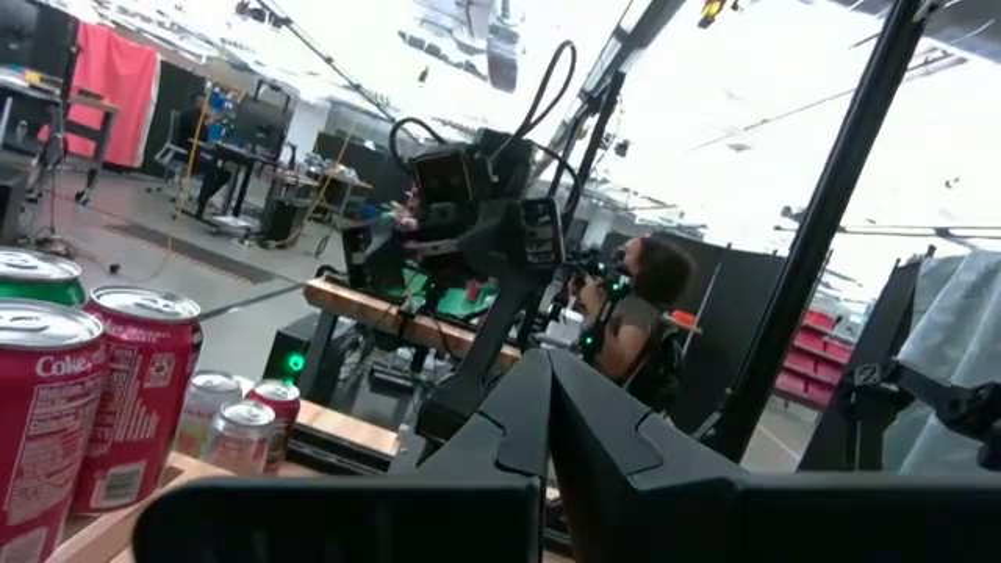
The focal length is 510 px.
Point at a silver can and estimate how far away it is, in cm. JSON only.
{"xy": [241, 430], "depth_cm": 53.0}
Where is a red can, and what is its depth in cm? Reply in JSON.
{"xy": [147, 318], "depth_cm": 27.4}
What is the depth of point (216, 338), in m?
2.943
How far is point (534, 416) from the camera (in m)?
0.073
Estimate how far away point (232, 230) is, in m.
5.018
